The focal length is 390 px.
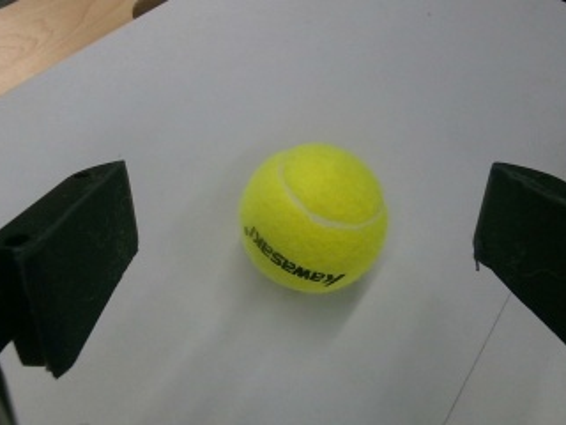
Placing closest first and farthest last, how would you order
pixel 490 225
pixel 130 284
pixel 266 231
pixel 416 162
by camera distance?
pixel 490 225
pixel 266 231
pixel 130 284
pixel 416 162

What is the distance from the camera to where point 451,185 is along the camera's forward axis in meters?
0.237

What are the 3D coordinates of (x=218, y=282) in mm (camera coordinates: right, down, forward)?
(-32, 35, 191)

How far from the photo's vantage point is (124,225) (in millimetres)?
89

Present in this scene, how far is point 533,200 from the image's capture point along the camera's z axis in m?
0.078

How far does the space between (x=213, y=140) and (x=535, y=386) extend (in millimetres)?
213

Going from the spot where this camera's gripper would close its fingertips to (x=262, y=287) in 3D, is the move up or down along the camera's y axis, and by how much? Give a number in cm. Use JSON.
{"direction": "down", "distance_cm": 4.2}

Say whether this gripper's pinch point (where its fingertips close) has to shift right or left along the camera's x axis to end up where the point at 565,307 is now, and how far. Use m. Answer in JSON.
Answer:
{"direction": "right", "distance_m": 0.049}

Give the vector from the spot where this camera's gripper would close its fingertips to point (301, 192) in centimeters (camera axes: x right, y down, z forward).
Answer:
(0.3, -0.3, 4.1)

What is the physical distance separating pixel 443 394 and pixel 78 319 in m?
0.169

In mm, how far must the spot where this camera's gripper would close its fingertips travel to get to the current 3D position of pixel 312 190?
41

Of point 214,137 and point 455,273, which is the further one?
point 214,137

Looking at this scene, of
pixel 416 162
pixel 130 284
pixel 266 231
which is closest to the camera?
pixel 266 231

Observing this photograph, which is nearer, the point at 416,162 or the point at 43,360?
the point at 43,360

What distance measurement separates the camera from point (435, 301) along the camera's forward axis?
200 mm

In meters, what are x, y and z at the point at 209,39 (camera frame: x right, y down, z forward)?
(-0.052, -0.123, 0.273)

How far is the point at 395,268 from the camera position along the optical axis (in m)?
0.206

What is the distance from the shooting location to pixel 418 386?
17.9 centimetres

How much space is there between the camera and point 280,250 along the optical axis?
0.496ft

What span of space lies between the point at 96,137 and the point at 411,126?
19.8 cm

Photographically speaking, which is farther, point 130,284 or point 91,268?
point 130,284

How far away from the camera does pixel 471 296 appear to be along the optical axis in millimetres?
204

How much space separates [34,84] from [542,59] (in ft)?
1.217

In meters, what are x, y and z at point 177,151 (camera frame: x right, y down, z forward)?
(-0.062, -0.036, 0.225)

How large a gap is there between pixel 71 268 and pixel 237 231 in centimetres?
13.6

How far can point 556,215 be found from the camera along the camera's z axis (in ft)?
0.240
